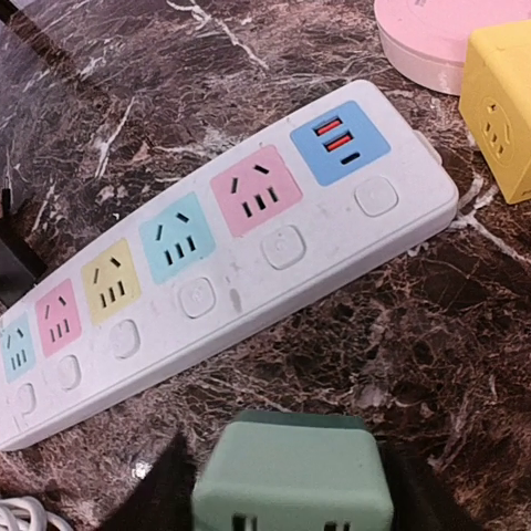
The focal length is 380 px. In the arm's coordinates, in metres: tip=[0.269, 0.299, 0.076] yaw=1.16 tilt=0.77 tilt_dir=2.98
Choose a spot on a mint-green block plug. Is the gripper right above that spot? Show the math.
Mint-green block plug: at (294, 491)
Spot straight below the gripper: (301, 458)
Gap right in the picture ≈ 0.005 m
Gap up in the picture ≈ -0.001 m
Picture right, in the arm's axes = (cos(yaw), sin(yaw)) = (cos(1.16), sin(1.16)) = (0.399, 0.917)
Picture up, in the arm's axes = (-sin(yaw), cos(yaw)) = (-0.917, 0.399)
Move = gap right * picture right + gap up * picture up = 0.005 * (0.399, 0.917) + (-0.001) * (-0.917, 0.399) = (0.003, 0.004) m
New position = tip + move = (0.269, 0.299) + (0.003, 0.004) = (0.272, 0.303) m
Distance to move = sqrt(0.003^2 + 0.004^2) = 0.005 m
Lined up (within 0.02 m)? 0.005 < 0.02, so yes
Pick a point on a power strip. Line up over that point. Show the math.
Power strip: at (334, 188)
Spot straight below the gripper: (301, 458)
Gap right in the picture ≈ 0.006 m
Gap up in the picture ≈ 0.096 m
Picture right, in the arm's axes = (cos(yaw), sin(yaw)) = (cos(1.16), sin(1.16)) = (0.399, 0.917)
Picture up, in the arm's axes = (-sin(yaw), cos(yaw)) = (-0.917, 0.399)
Move = gap right * picture right + gap up * picture up = 0.006 * (0.399, 0.917) + 0.096 * (-0.917, 0.399) = (-0.086, 0.044) m
New position = tip + move = (0.269, 0.299) + (-0.086, 0.044) = (0.183, 0.343) m
Distance to move = sqrt((-0.086)^2 + 0.044^2) = 0.097 m
Already lined up (within 0.02 m)? 0.097 >= 0.02, so no
